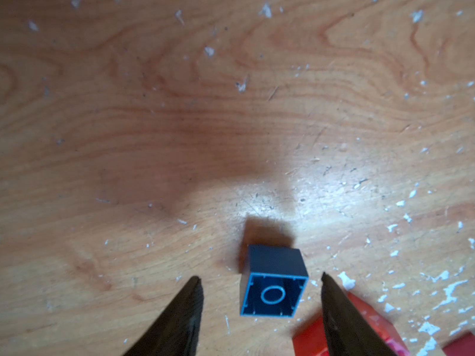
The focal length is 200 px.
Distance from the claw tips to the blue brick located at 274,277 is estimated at 0.018 m.
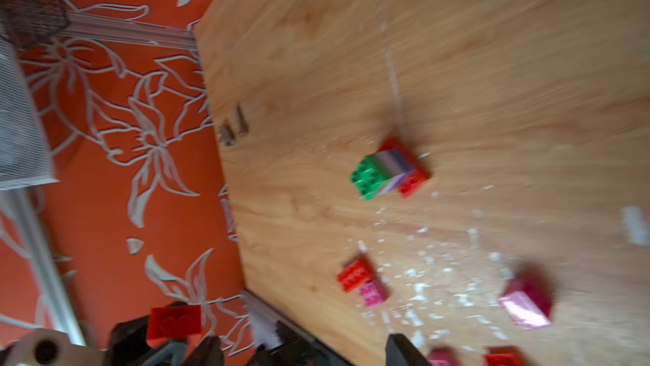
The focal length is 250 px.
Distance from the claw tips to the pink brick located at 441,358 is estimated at 0.299 m.
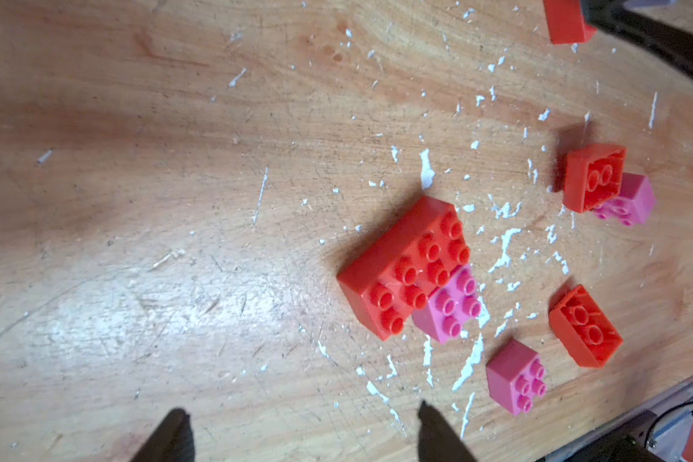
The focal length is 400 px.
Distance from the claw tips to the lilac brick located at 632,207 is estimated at 0.288 m.
